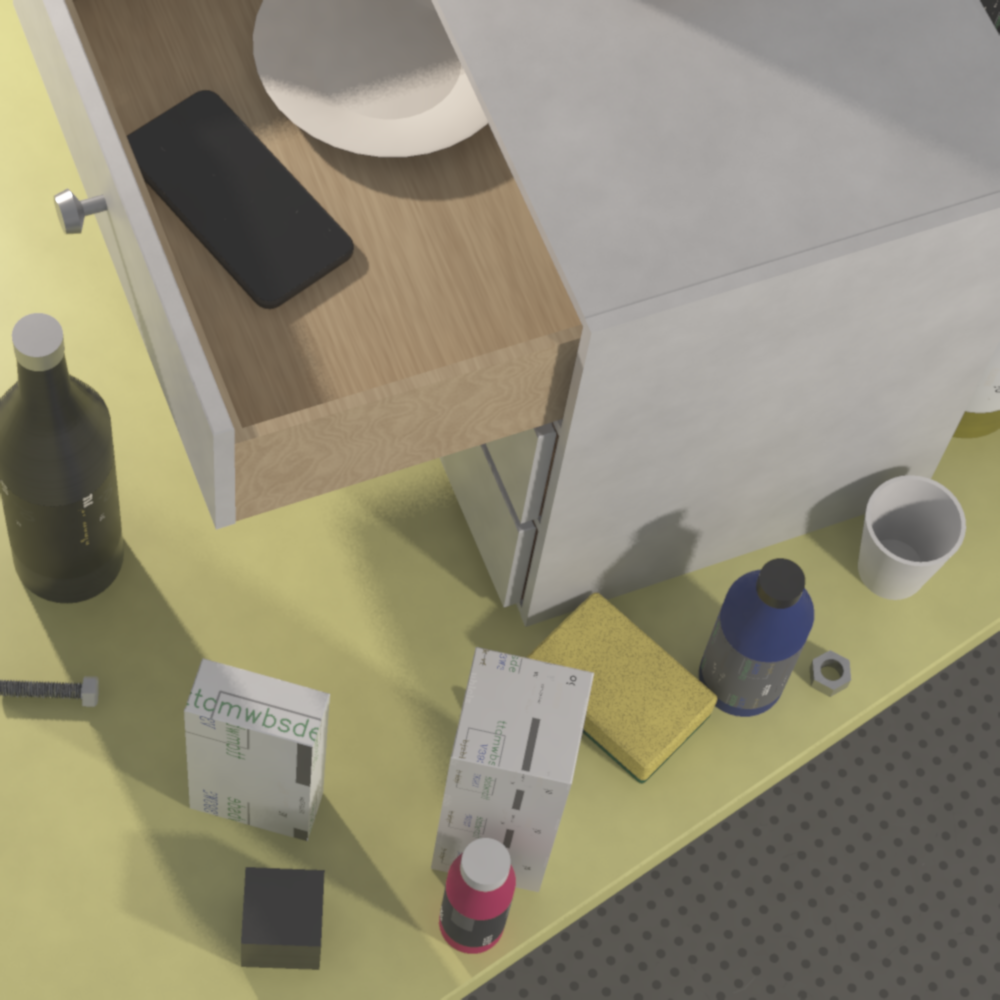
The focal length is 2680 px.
how far away is the bottle @ (757,638) from the box @ (256,749)
0.33 metres
gripper aperture needed for the cup @ (908,535)?
0.09 metres
How far is the cup @ (908,535) from me, looking through this camera?
1.89 metres
The phone @ (238,199) — depth?
1.65 metres
Find the depth of the bottle @ (757,638).
1.73 metres
